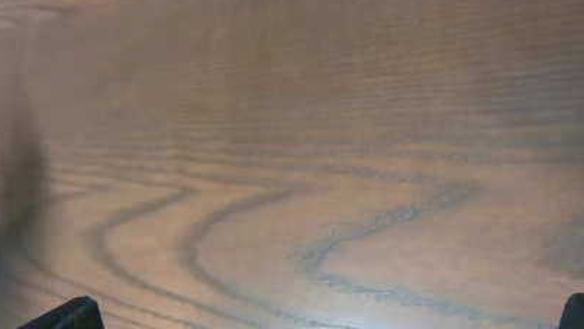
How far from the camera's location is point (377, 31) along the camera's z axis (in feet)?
0.96

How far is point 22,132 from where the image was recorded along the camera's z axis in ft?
1.57

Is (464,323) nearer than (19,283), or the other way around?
(464,323)

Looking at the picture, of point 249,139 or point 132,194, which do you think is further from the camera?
point 132,194

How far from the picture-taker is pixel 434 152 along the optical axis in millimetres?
259

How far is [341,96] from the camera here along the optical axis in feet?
0.98

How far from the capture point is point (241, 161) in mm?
329

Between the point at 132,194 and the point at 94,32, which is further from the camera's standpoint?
the point at 94,32

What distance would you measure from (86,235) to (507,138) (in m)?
0.33

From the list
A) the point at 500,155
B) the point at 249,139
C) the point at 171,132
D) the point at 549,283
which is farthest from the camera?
the point at 171,132

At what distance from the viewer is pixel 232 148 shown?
0.34 m

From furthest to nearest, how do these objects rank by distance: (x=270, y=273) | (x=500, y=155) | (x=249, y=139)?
1. (x=249, y=139)
2. (x=270, y=273)
3. (x=500, y=155)

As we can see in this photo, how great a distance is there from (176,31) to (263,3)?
0.09 m

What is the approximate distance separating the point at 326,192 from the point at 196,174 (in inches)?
4.27

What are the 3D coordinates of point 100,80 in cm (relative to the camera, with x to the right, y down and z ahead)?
(-17.0, -7.5, 43.0)

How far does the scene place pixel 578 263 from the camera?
0.693 ft

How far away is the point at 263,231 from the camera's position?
30.8cm

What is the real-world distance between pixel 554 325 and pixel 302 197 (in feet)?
0.51

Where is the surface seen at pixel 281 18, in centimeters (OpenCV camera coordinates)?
(-0.7, -10.5, 33.7)

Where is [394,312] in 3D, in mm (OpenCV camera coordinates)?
(56, 80, 253)

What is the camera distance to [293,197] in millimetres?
301

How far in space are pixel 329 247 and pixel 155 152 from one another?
0.17 m

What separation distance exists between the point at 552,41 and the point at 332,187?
0.481 feet
